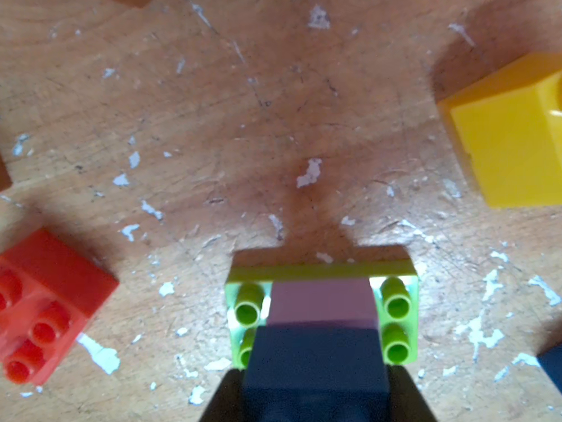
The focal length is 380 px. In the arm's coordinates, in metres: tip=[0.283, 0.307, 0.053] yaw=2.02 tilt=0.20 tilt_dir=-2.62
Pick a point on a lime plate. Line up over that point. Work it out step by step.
Lime plate: at (399, 311)
Spot straight below the gripper: (318, 387)
Gap right in the image ≈ 0.025 m
Gap up in the image ≈ 0.002 m
Image right, in the arm's axes = (cos(yaw), sin(yaw)) = (cos(2.02), sin(2.02)) = (-0.434, 0.901)
Image up, in the arm's axes = (-sin(yaw), cos(yaw)) = (-0.901, -0.434)
Move = gap right × image right + gap up × image up = 0.025 × (-0.434, 0.901) + 0.002 × (-0.901, -0.434) = (-0.013, 0.022) m
Goal = tip + move = (0.283, 0.307) + (-0.013, 0.022) = (0.270, 0.329) m
Length of the move = √((-0.013)² + 0.022²) = 0.026 m
Lined up before the move (within 0.02 m)? 0.026 ≥ 0.02, so no
